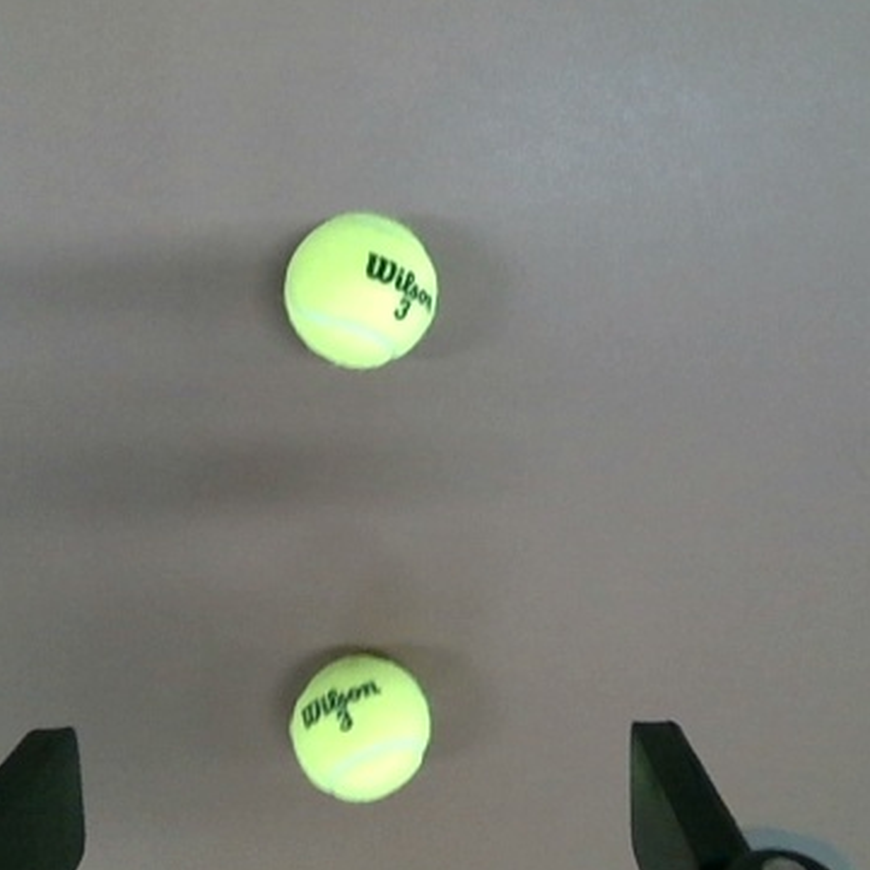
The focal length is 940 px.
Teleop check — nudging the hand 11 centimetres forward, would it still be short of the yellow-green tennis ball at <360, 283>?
yep

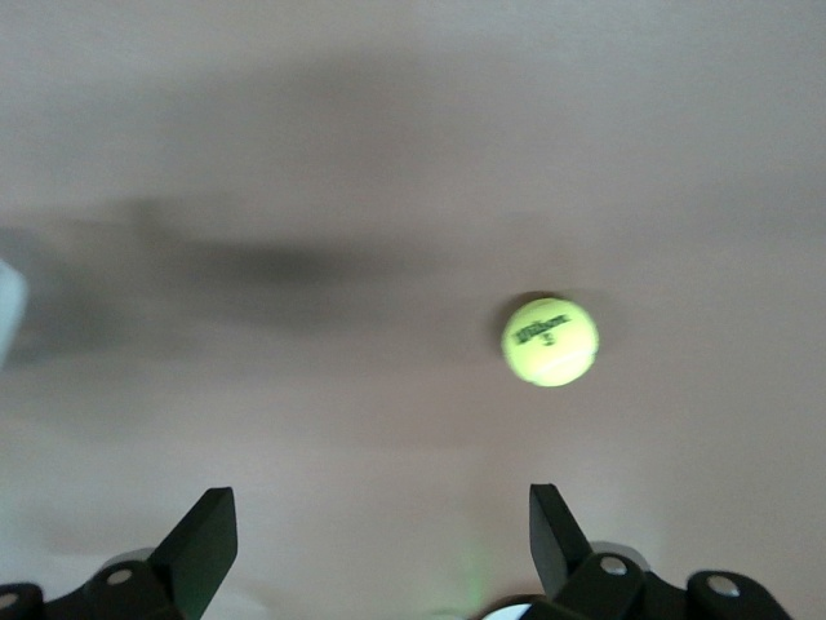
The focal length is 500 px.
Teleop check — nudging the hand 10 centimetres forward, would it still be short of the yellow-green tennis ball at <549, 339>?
yep

